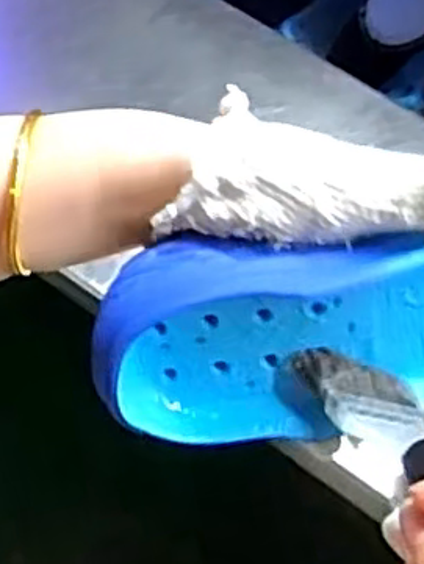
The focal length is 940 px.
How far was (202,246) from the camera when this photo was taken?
1.075 feet

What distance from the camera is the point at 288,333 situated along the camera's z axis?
0.343m

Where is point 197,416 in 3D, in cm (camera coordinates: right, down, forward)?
(-0.5, 4.8, 35.5)

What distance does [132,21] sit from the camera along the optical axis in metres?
0.670

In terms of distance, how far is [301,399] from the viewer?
1.152 feet

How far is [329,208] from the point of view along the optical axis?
311 mm

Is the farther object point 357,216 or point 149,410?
point 149,410

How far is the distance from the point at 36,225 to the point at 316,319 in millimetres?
105

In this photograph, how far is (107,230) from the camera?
1.125ft

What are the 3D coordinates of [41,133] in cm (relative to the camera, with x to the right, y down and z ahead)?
(-6.2, -5.4, 34.2)

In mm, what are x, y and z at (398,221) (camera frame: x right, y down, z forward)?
(62, -20, 310)

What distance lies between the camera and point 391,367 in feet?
1.158

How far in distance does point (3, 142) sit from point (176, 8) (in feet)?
1.190

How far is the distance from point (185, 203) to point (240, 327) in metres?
0.051

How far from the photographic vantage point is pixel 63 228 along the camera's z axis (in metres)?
0.343

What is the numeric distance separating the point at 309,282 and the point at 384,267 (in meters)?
0.026

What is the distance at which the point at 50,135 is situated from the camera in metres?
0.341

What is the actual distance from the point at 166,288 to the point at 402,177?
0.087m

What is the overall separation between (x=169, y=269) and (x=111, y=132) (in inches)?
2.21
